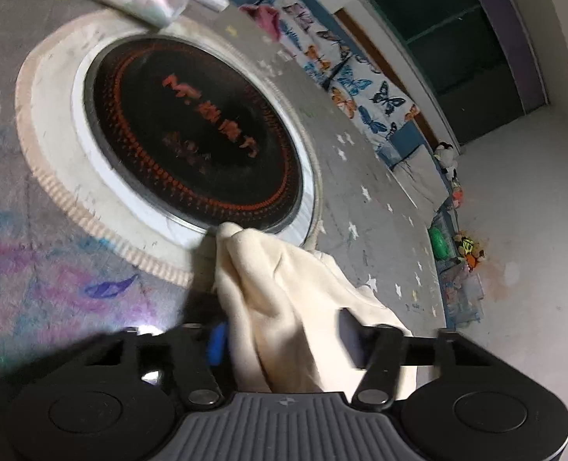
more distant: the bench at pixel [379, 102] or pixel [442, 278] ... pixel [442, 278]
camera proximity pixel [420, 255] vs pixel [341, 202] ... pixel [341, 202]
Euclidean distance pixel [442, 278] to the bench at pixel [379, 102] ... 135.5 centimetres
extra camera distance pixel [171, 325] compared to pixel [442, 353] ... 6.2 centimetres
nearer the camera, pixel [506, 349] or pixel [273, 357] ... pixel [273, 357]
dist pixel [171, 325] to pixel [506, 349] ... 227.3 centimetres
